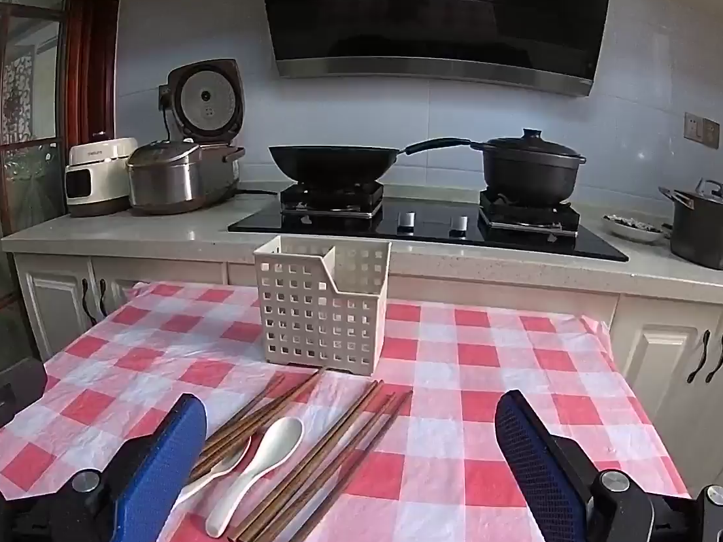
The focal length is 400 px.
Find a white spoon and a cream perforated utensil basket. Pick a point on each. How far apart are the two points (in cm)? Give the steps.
White spoon: at (281, 440), depth ≈ 36.1 cm
Cream perforated utensil basket: at (321, 289), depth ≈ 45.4 cm
Difference in the image plane ≈ 14.6 cm
Depth difference = 45.4 - 36.1 = 9.3 cm
Distance = sqrt(difference in the image plane^2 + depth difference^2) = sqrt(14.6^2 + 9.3^2) = 17.3 cm
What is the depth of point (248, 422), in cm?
37.8
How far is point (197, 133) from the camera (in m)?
1.177
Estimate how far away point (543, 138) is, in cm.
106.9
